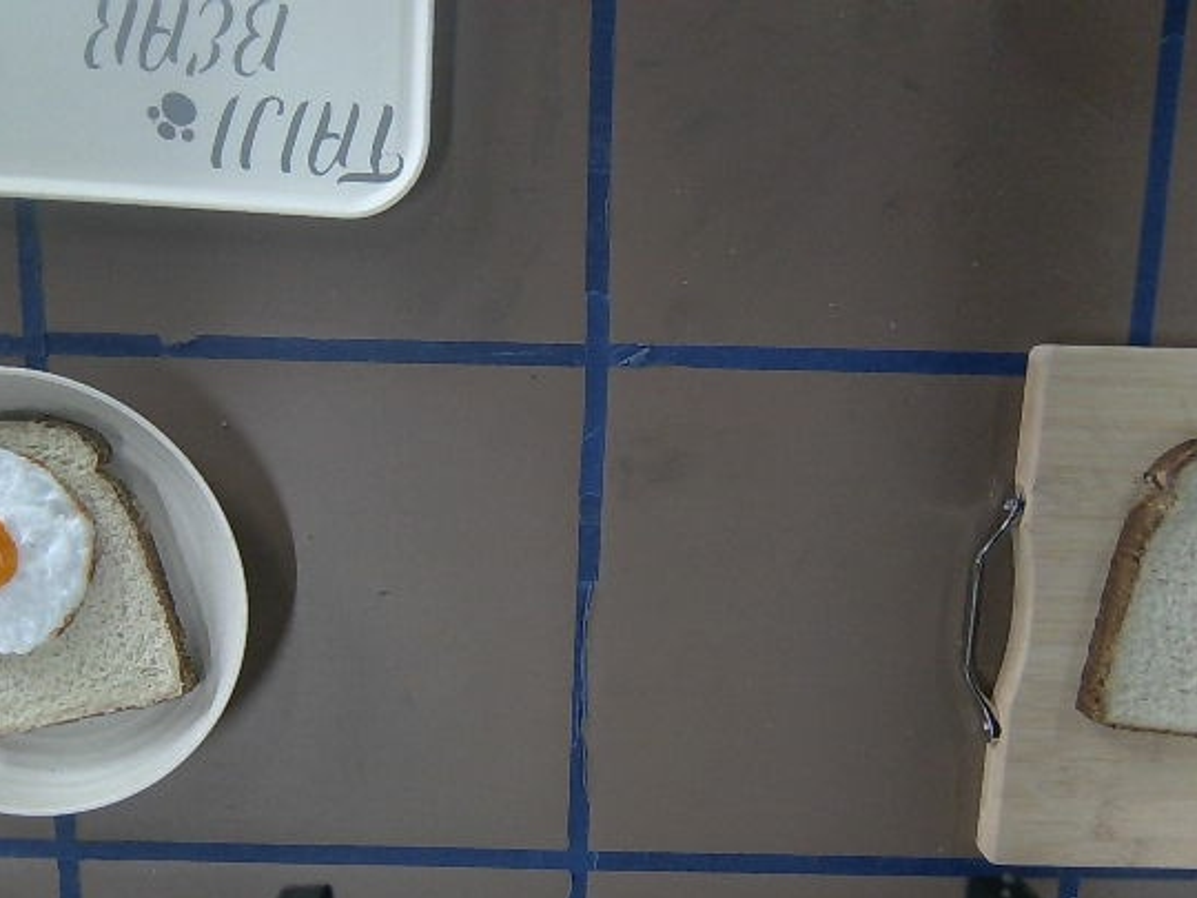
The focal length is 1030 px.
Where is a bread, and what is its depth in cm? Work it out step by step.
Pixel: (1180, 641)
Opposite edges: (1174, 449), (1174, 732)
Size in the image = 732 - 449 = 283 px
Real size ≈ 12.6 cm
Distance from the camera = focal length * real size / size in the image = 1030 * 12.6 / 283 = 45.9 cm
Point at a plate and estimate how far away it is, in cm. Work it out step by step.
Pixel: (91, 763)
Opposite edges: (50, 373), (50, 814)
Size in the image = 814 - 373 = 441 px
Real size ≈ 19.6 cm
Distance from the camera = focal length * real size / size in the image = 1030 * 19.6 / 441 = 45.8 cm
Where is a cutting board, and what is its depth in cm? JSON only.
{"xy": [1078, 792], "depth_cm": 47.2}
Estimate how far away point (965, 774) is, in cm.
48.6
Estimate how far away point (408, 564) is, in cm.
46.7
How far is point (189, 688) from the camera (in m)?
0.458
